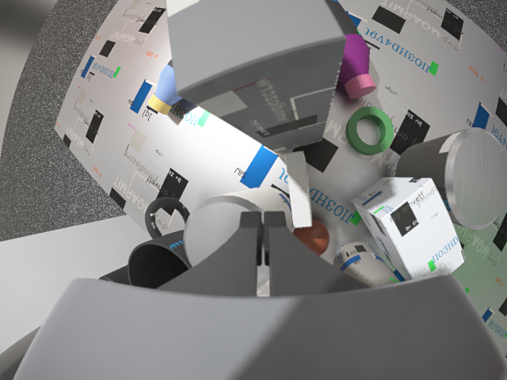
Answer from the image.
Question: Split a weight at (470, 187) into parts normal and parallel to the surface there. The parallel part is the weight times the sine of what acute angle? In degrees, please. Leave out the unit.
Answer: 0

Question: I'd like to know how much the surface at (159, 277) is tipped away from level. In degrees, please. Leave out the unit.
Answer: 87

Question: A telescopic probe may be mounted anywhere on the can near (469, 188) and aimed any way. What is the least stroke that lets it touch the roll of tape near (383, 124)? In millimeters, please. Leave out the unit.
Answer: 20

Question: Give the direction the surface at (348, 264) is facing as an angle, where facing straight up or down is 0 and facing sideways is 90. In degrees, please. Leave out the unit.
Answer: 90

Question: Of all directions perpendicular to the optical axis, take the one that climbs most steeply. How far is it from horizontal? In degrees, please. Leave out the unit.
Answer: 15

